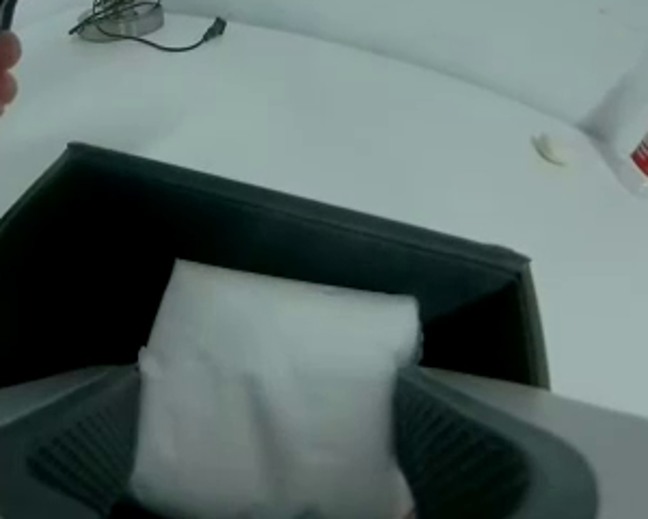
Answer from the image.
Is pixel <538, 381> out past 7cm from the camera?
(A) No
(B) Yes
B
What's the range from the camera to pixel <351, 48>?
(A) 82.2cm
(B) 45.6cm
B
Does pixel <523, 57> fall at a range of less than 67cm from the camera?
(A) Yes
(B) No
A
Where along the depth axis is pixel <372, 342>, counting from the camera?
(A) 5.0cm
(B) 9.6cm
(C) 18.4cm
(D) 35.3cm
B
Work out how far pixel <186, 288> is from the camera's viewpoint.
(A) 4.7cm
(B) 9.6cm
B
